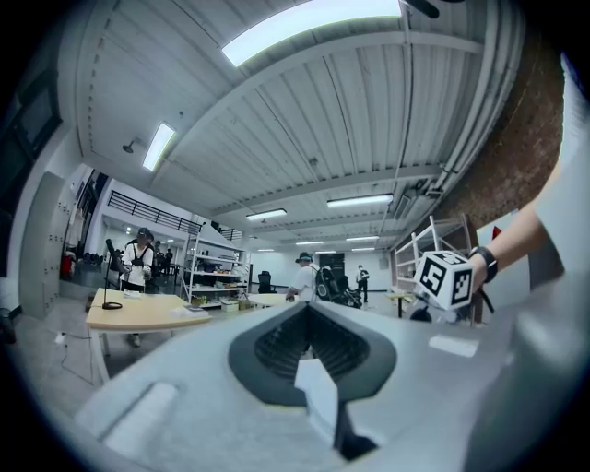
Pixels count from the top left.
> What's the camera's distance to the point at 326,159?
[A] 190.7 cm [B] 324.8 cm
[A] 190.7 cm
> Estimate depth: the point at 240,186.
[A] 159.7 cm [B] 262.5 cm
[B] 262.5 cm
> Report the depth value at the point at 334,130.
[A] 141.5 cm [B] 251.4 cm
[A] 141.5 cm
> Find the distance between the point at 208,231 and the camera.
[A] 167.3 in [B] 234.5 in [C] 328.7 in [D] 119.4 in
[B] 234.5 in
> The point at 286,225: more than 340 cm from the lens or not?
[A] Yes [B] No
[A] Yes
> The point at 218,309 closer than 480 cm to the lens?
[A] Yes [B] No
[A] Yes
